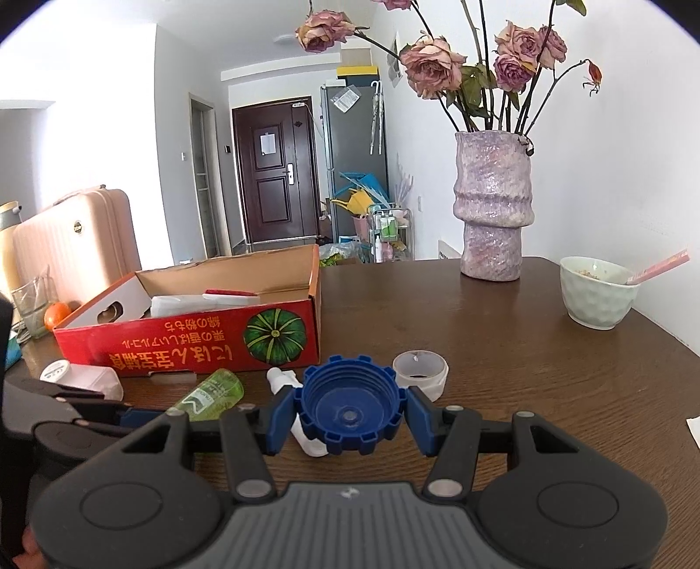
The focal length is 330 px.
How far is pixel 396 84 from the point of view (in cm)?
188.8

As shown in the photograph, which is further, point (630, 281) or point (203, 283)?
point (203, 283)

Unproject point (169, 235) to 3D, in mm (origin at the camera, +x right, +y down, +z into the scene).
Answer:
(-1635, -725, 2531)

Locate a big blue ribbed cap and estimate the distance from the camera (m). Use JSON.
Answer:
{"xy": [350, 405], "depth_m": 0.141}

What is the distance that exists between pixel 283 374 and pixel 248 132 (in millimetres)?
4864

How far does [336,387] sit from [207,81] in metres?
4.506

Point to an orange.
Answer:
(57, 315)

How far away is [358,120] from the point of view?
2.594m

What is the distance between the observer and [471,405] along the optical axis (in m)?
0.243

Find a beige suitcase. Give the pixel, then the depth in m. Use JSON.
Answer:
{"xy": [79, 241], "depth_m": 0.434}

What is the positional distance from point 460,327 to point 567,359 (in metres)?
0.131

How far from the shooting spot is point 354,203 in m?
2.575

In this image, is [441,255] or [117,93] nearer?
[441,255]

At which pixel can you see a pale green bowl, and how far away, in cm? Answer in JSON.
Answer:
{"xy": [597, 291], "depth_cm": 29.5}

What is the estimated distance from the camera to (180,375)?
1.003 feet

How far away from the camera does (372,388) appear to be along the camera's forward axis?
14.6 cm

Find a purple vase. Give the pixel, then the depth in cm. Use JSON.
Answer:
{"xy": [495, 206], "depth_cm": 43.4}

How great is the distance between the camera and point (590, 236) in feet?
1.546

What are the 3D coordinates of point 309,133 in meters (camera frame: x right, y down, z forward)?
(-0.609, -2.612, 4.123)

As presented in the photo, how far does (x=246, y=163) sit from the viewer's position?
422.8cm

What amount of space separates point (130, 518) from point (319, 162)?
190.85 inches
